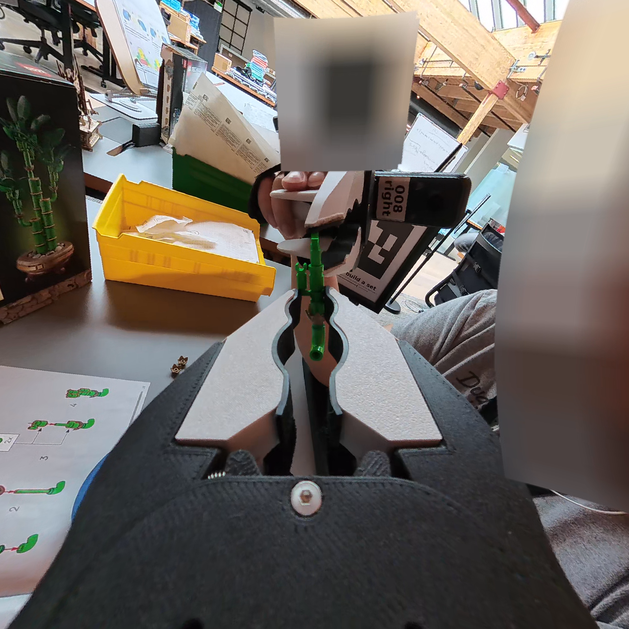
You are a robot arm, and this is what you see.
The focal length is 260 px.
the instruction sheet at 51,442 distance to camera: 27 cm
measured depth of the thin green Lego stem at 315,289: 14 cm
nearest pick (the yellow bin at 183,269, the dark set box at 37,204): the dark set box
